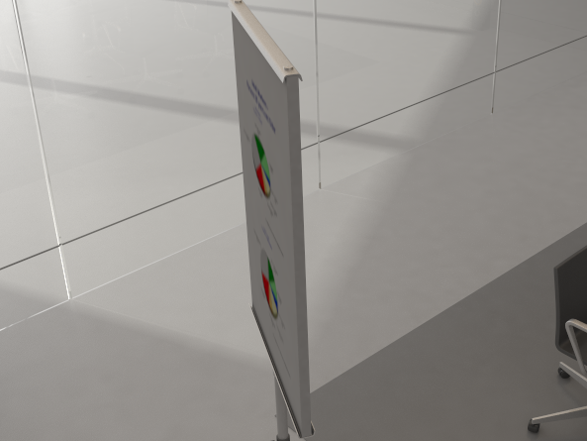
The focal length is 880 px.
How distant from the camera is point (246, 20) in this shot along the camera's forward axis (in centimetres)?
231

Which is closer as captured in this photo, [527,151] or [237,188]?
[237,188]

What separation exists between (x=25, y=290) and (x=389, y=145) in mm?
2800

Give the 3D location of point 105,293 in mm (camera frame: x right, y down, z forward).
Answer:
(-1056, 411, 4975)

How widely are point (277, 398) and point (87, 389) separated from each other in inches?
69.4

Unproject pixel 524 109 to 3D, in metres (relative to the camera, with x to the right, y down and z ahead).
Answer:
(1.88, -0.90, 7.08)

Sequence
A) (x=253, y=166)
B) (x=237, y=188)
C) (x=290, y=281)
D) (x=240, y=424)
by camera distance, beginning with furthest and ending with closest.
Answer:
1. (x=237, y=188)
2. (x=240, y=424)
3. (x=253, y=166)
4. (x=290, y=281)

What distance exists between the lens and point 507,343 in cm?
443

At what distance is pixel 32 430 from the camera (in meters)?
4.03

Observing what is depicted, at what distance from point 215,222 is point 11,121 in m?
1.52

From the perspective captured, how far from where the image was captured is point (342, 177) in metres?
6.09

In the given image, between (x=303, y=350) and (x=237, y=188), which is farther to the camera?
(x=237, y=188)

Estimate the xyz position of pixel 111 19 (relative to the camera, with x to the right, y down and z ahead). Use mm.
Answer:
(-928, -1025, 4475)

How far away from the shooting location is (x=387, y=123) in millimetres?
6199

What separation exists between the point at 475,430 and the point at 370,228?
1851mm

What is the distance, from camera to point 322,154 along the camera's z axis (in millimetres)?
5867

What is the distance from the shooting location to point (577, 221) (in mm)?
5474

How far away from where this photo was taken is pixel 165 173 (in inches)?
199

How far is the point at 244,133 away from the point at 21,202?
2.28m

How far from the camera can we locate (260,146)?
2379 mm

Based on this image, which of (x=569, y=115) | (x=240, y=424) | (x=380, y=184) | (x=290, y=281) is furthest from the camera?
(x=569, y=115)

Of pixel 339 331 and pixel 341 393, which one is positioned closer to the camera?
pixel 341 393

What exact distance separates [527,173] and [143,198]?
271cm
